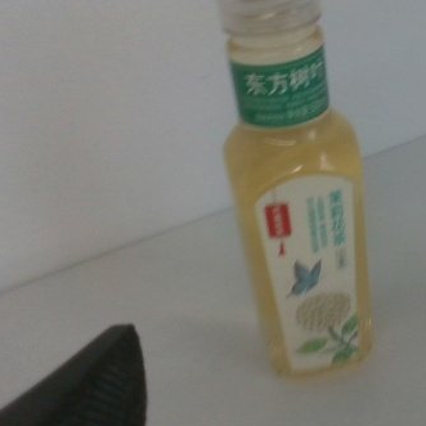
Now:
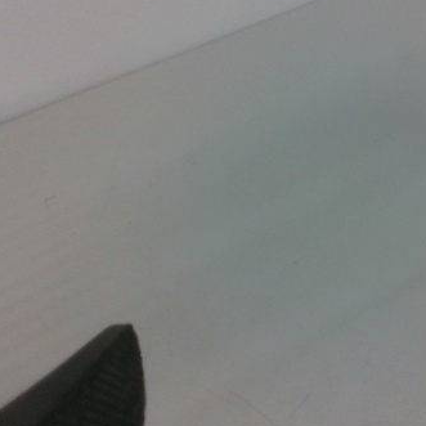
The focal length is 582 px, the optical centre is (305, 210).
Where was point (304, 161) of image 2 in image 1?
[378, 367]
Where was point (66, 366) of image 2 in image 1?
on the gripper
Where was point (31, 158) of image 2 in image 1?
[6, 345]
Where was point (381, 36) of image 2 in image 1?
out of view
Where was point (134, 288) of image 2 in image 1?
out of view
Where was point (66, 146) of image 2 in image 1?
[55, 328]
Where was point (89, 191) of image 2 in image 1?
hidden
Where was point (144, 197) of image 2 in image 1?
hidden
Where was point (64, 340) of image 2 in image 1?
out of view
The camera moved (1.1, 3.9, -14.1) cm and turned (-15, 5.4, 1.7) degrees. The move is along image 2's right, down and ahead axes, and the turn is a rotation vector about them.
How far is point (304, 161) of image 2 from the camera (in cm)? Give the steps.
Match in image 1: (378, 367)
Lens distortion: small
With the camera's turn undone = (378, 367) rotated by (15, -5.4, -1.7) degrees = (323, 209)
Disparity in y = 209 − 161 = 48 px
Pixels from centre = 209 − 210 = -1 px
Depth = (focal length × move down − pixels from centre × move ahead) ÷ disparity = (582 × 3.9 − (-1) × (-14.1)) ÷ 48 = (2269.8 − 14.1) ÷ 48 = 2255.7 ÷ 48 = 47.0 cm
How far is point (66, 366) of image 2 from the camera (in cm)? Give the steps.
Match in image 1: it moves with the camera, so can't triangulate
Estimated depth ≈ 9.8 cm
